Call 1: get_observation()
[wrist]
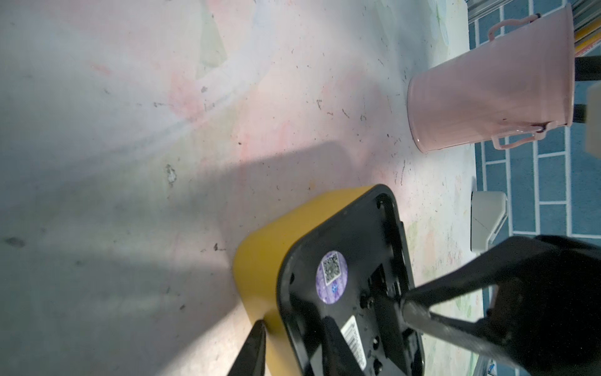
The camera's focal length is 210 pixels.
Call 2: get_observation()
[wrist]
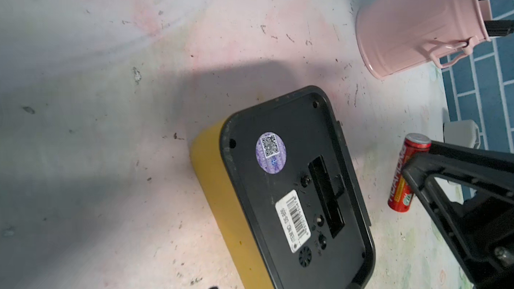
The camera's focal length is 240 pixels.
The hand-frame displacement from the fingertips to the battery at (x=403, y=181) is 7.0 cm right, 0.7 cm up and 5.7 cm forward.
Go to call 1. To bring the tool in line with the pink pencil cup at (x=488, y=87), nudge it right.
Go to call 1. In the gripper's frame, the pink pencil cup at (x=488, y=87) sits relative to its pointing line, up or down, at 8.6 cm up.
